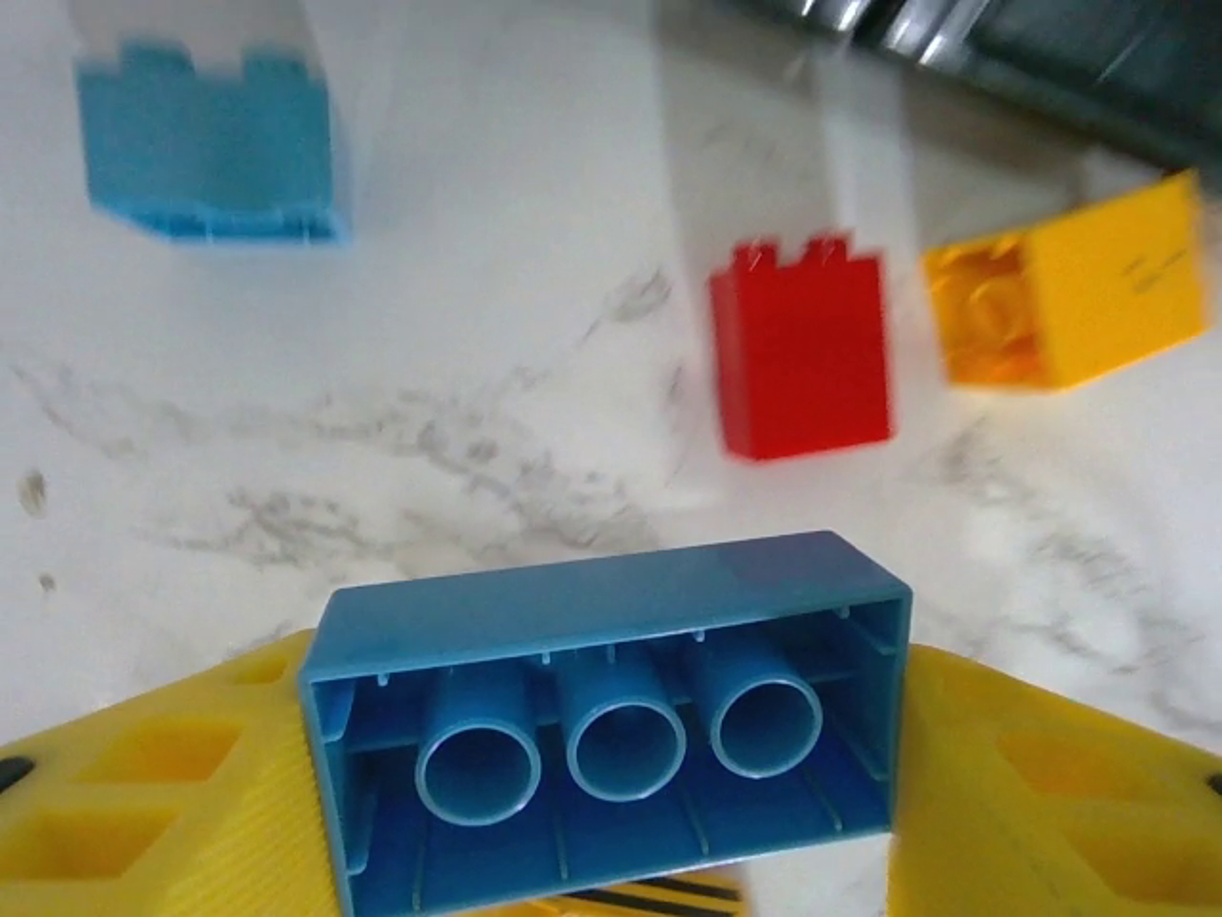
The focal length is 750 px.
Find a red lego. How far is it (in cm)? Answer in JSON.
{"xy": [799, 329], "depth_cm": 14.4}
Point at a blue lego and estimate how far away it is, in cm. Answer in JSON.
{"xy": [583, 725], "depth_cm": 8.2}
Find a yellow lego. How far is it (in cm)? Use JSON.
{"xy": [1054, 304], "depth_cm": 13.8}
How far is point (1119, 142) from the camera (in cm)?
14.1
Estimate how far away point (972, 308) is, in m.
0.158
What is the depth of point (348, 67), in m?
0.133
